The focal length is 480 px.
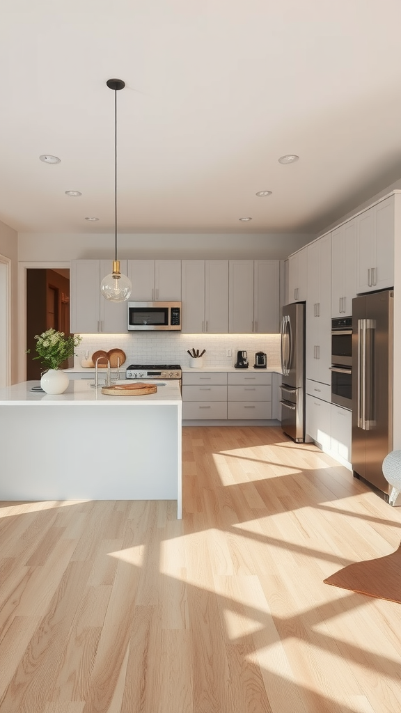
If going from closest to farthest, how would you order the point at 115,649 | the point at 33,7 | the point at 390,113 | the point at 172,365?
1. the point at 115,649
2. the point at 33,7
3. the point at 390,113
4. the point at 172,365

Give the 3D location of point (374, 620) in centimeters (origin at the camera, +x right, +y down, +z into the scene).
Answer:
(73, 110, 200)

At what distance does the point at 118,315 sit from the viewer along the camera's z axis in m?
6.44

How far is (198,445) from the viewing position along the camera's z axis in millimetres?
5285

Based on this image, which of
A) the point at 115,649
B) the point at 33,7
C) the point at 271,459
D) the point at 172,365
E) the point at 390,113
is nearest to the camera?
the point at 115,649

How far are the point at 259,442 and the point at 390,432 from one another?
2.20 metres

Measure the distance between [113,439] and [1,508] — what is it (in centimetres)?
89

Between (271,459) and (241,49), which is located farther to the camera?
(271,459)

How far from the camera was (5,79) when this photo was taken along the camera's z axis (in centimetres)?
275

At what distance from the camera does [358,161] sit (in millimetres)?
3943

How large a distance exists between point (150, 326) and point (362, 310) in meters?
3.24

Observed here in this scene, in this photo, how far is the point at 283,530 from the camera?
2.95 meters

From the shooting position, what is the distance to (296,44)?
2.39 m

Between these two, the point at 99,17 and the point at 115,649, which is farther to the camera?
the point at 99,17

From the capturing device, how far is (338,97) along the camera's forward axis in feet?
9.52

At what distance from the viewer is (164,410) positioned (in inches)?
134

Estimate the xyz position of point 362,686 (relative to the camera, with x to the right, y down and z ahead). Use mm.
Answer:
(542, 1104, 1597)

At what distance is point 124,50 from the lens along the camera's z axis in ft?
8.01

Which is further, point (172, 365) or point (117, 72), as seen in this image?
point (172, 365)

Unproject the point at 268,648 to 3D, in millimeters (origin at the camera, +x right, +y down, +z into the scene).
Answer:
(255, 1099, 1794)

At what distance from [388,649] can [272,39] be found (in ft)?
9.03

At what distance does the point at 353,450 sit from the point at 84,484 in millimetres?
2234

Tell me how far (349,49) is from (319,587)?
2665 millimetres
